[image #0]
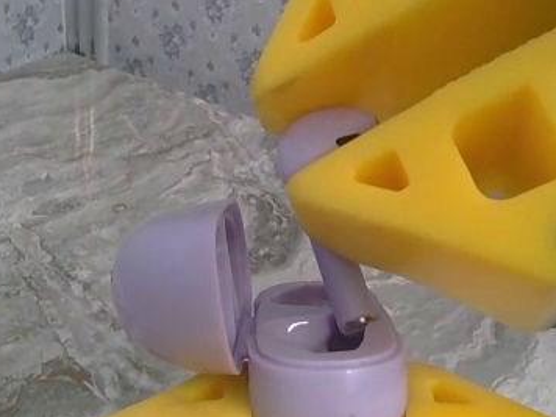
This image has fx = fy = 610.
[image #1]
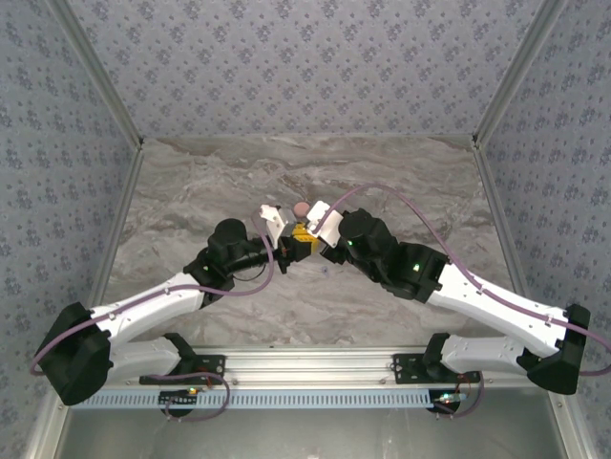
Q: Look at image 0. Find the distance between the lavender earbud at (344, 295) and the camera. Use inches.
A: 3.0 in.
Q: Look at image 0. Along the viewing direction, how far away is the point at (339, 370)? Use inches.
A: 2.7 in.
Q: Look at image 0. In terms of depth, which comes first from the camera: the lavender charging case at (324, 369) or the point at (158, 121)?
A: The lavender charging case at (324, 369).
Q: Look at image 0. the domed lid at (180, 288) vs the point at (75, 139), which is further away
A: The point at (75, 139).
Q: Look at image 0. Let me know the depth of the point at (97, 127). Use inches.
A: 25.9 in.
